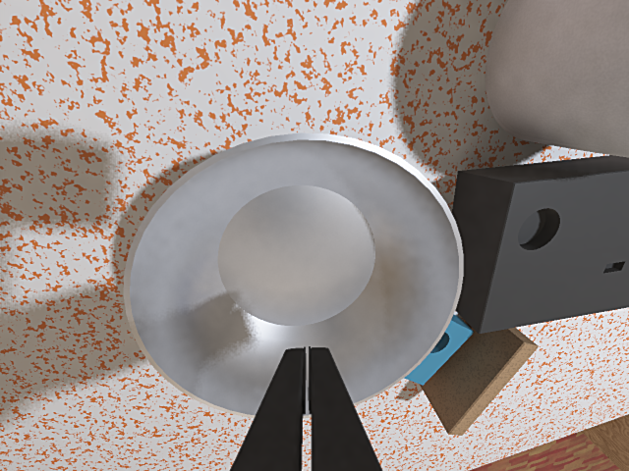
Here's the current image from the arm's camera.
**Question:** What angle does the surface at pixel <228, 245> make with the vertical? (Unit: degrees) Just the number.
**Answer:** 90

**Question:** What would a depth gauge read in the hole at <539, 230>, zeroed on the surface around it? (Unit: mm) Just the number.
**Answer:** 8

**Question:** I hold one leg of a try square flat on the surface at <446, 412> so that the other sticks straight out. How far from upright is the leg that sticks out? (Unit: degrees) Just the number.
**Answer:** 90

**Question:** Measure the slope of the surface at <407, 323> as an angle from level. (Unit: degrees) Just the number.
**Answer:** 67

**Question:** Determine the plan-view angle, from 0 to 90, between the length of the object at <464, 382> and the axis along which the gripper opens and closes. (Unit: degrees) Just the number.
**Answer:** 66

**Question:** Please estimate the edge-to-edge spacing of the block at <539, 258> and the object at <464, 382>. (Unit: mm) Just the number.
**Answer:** 12

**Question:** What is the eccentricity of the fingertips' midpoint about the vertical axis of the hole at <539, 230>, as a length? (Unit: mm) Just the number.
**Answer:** 129

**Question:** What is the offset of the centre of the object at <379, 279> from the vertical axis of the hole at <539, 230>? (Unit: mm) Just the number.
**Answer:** 125

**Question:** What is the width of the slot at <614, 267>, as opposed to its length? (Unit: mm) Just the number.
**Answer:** 6

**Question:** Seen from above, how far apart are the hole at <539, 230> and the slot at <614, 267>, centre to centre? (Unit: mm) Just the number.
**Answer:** 67

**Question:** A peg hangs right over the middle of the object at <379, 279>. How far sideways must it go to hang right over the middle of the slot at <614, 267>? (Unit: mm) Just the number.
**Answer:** 183

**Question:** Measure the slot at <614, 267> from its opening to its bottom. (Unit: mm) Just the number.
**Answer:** 4

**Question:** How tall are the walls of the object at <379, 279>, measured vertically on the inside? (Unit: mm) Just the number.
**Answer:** 45

